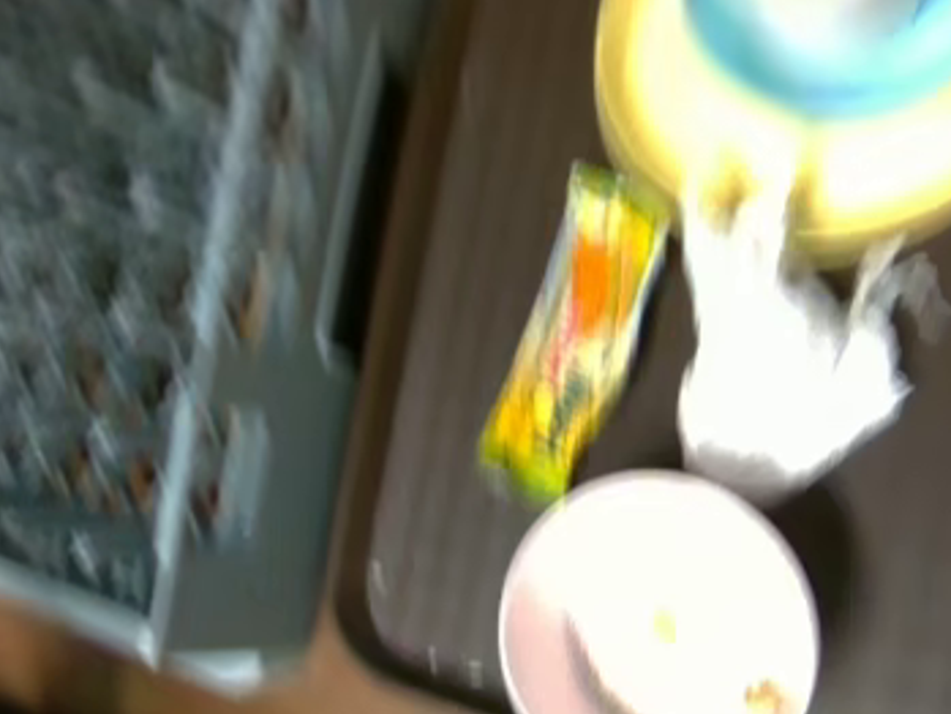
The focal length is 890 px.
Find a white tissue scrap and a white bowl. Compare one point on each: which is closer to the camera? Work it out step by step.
White tissue scrap: pixel (794, 385), depth: about 32.0 cm
White bowl: pixel (655, 530), depth: about 35.2 cm
Comparison: 32.0 < 35.2
Closer: white tissue scrap
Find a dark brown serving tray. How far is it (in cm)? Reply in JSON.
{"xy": [941, 532], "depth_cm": 32.0}
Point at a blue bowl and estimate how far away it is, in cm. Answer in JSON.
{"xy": [843, 83], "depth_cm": 30.9}
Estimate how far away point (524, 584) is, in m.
0.369
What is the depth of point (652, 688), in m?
0.355
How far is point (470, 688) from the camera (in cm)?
40.3
